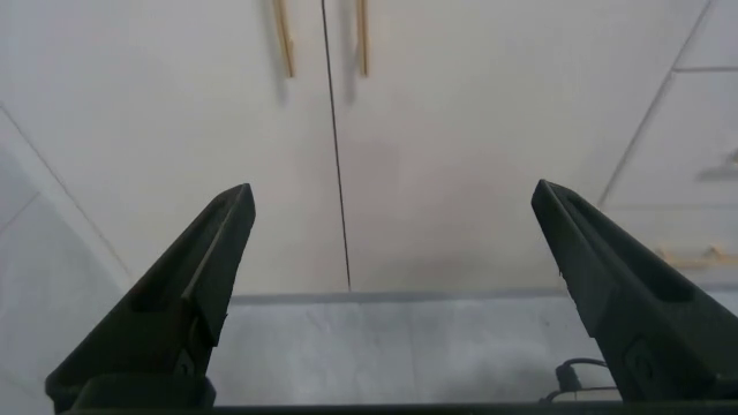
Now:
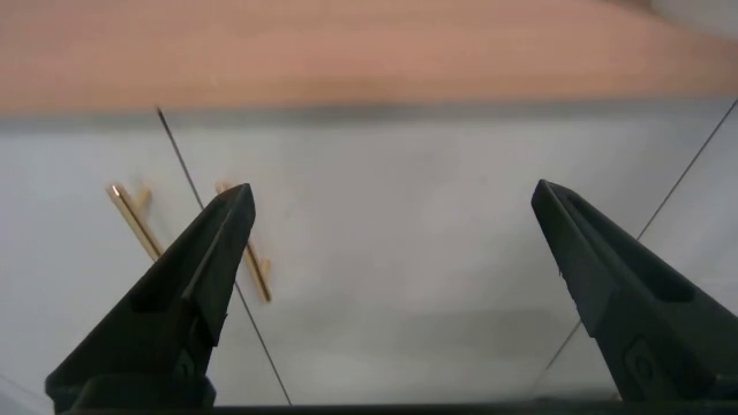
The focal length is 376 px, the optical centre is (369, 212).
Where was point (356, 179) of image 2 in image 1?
out of view
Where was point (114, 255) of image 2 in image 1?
[245, 25]
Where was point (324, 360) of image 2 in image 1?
[394, 191]
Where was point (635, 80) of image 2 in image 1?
out of view
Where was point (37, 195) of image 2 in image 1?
out of view
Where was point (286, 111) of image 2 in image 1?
out of view
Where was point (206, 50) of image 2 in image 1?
out of view
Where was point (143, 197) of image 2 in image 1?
out of view
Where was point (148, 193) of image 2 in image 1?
out of view
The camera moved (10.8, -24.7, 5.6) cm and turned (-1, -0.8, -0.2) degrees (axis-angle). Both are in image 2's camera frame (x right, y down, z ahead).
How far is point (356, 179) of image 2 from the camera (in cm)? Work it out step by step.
Same point in image 1: out of view, so can't triangulate
Depth by eye ≈ 28.4 cm
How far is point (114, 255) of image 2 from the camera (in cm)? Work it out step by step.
Same point in image 1: (245, 25)
Lens distortion: small
With the camera's turn undone = (245, 25) rotated by (1, 0.8, 0.2) degrees = (250, 17)
Disparity in y = 17 - 255 = -238 px
Pixels from centre = 17 - 212 = -195 px
Depth = (focal length × move down - pixels from centre × move ahead) / disparity = (376 × (-24.7) - (-195) × 5.6) / (-238) = (-9287.2 - (-1092)) / (-238) = -8195.2 / (-238) = 34.4 cm
